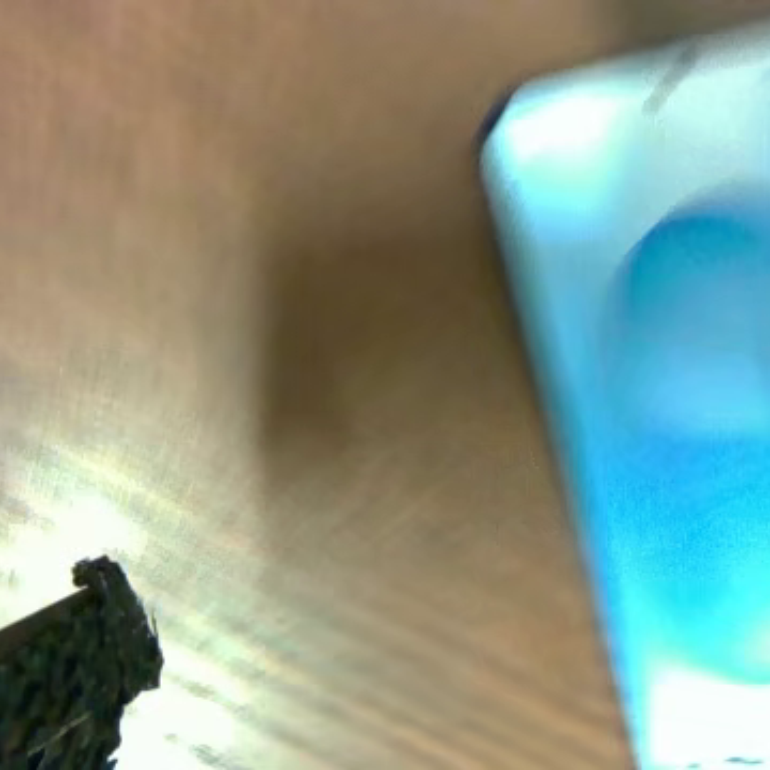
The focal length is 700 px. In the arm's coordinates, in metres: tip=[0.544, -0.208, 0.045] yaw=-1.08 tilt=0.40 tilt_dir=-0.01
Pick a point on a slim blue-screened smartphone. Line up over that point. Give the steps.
Slim blue-screened smartphone: pixel (687, 167)
Where the gripper would land: (423, 526)
Offset right in the picture ≈ 0.051 m
Offset up in the picture ≈ 0.072 m
Picture right, in the arm's axes = (cos(yaw), sin(yaw)) = (cos(-1.08), sin(-1.08)) = (0.471, -0.882)
Picture up, in the arm's axes = (-sin(yaw), cos(yaw)) = (0.882, 0.471)
Move = offset right × picture right + offset up × picture up = 0.051 × (0.471, -0.882) + 0.072 × (0.882, 0.471) = (0.088, -0.011) m
Goal = tip + move = (0.544, -0.208) + (0.088, -0.011) = (0.632, -0.219) m
Distance to move = √(0.088² + (-0.011)²) = 0.089 m
Already lined up (within 0.02 m)? 0.089 ≥ 0.02, so no
